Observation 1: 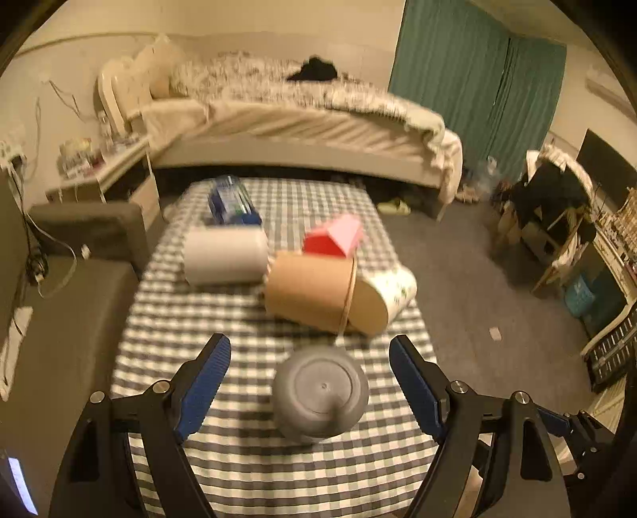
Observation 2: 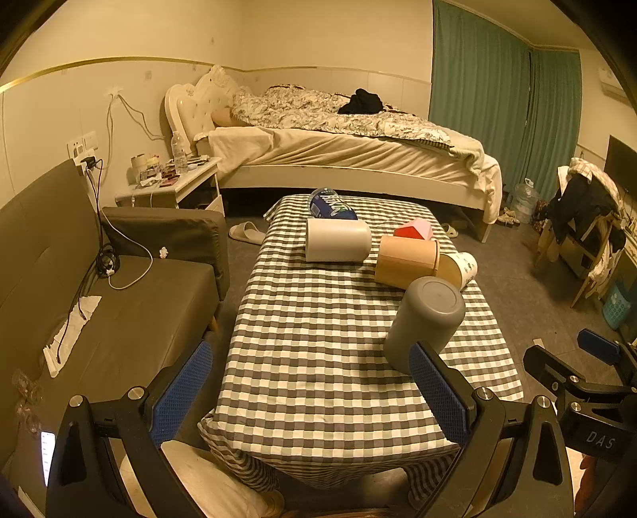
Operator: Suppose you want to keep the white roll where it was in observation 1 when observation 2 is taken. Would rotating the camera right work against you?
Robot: no
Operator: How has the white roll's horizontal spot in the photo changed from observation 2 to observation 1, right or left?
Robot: left
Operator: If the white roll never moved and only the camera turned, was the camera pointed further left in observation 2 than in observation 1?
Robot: yes
